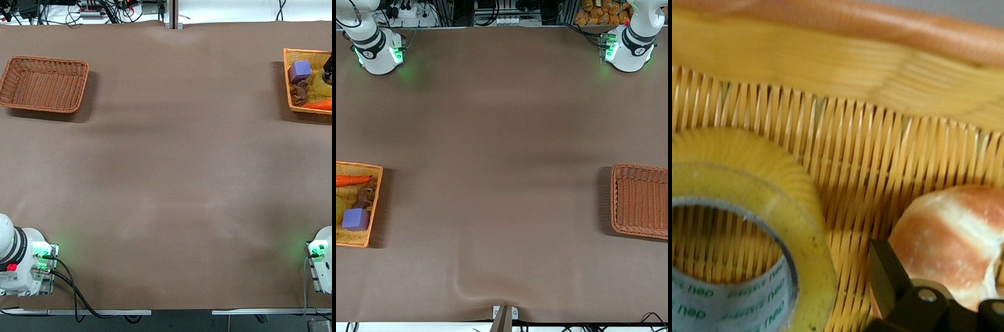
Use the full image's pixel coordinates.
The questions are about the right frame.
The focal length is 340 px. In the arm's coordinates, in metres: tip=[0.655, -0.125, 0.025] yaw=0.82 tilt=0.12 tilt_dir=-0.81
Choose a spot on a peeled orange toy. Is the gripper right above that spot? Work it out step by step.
Peeled orange toy: pixel (959, 236)
Where the gripper would land: (772, 227)
Error right in the picture ~ 0.083 m
Error up in the picture ~ 0.013 m, ignoring height (the point only appears below the landing spot because of the viewpoint)
Picture right, in the arm's axes = (cos(yaw), sin(yaw)) = (cos(0.82), sin(0.82)) = (0.682, 0.731)
Picture up, in the arm's axes = (-sin(yaw), cos(yaw)) = (-0.731, 0.682)
Move = error right * picture right + error up * picture up = 0.083 * (0.682, 0.731) + 0.013 * (-0.731, 0.682) = (0.047, 0.070) m
Target = tip + move = (0.655, -0.125) + (0.047, 0.070) = (0.702, -0.055) m
Distance to move = sqrt(0.047**2 + 0.070**2) = 0.084 m
Lined up (within 0.02 m)? 0.084 >= 0.02, so no
